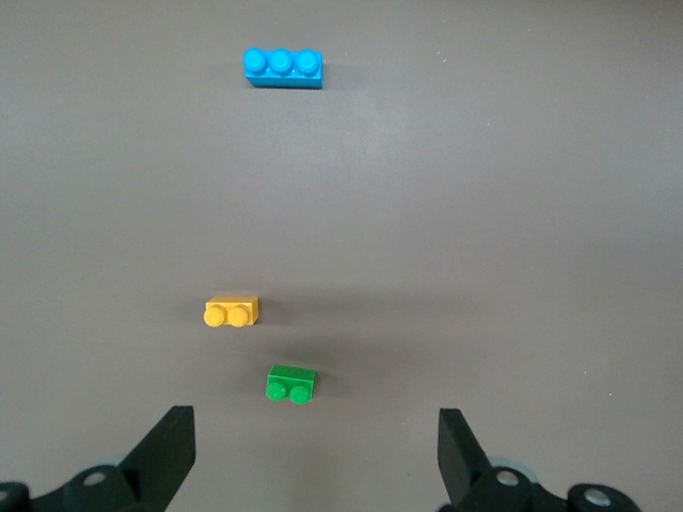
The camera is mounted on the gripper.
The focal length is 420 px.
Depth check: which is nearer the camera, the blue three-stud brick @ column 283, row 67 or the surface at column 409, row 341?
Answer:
blue three-stud brick @ column 283, row 67
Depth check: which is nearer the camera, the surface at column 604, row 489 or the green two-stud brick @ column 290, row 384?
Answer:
surface at column 604, row 489
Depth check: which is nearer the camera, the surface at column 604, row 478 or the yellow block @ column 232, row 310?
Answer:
yellow block @ column 232, row 310
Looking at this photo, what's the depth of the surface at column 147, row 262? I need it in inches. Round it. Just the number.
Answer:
23
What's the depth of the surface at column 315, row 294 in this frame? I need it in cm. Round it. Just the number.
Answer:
58
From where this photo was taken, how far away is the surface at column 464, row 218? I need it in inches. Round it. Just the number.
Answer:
22
